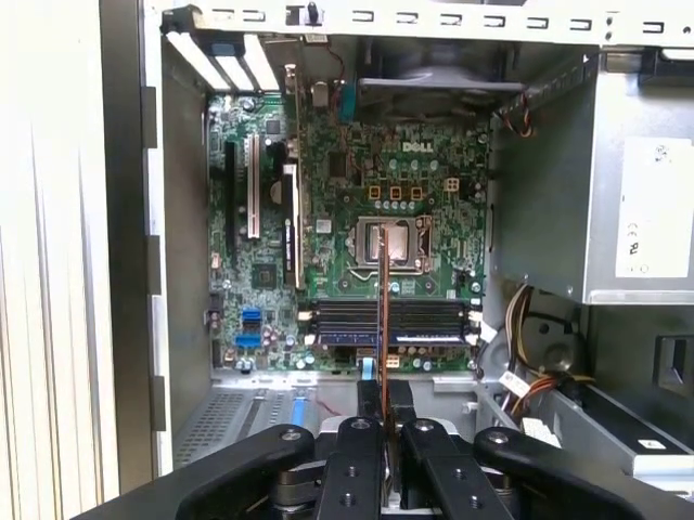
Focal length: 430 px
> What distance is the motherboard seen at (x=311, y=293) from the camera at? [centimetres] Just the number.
38.3
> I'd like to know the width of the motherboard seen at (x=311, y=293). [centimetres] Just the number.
24.2
